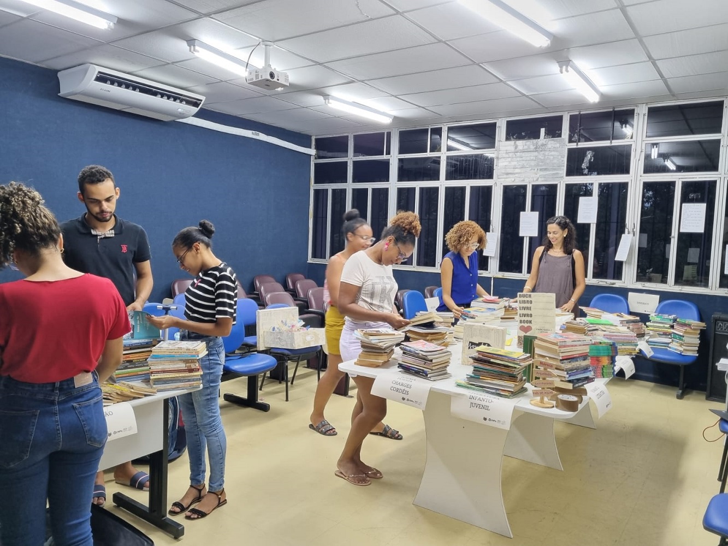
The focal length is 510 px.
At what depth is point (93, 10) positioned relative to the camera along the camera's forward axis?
3826 millimetres

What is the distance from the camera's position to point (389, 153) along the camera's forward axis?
7789mm

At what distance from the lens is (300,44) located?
4430 millimetres

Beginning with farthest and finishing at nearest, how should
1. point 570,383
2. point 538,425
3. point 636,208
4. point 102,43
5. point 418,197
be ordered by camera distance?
point 418,197 > point 636,208 > point 102,43 > point 538,425 > point 570,383

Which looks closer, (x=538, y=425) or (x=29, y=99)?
(x=538, y=425)

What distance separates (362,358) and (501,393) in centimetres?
77

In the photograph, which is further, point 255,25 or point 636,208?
point 636,208

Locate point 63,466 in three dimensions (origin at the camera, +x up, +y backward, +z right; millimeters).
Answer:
(-605, -1605, -942)

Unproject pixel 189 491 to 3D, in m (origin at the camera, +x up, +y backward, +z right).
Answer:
(-1.20, -2.80, -0.96)

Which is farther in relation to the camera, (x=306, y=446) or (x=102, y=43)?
(x=102, y=43)

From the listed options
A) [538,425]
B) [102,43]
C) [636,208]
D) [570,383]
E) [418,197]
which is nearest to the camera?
[570,383]

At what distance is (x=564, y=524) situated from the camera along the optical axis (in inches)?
109

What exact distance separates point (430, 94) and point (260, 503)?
15.2ft

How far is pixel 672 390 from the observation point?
560 centimetres

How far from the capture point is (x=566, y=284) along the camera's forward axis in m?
4.48

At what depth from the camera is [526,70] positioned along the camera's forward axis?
15.9ft

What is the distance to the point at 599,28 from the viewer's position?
3.85 meters

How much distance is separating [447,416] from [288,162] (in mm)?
6154

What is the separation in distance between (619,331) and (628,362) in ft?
1.20

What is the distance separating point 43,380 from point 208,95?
531 centimetres

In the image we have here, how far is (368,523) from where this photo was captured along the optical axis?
272 cm

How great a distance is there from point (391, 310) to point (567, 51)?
9.40 ft

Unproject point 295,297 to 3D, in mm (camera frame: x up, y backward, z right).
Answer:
(-365, -7527, -1004)
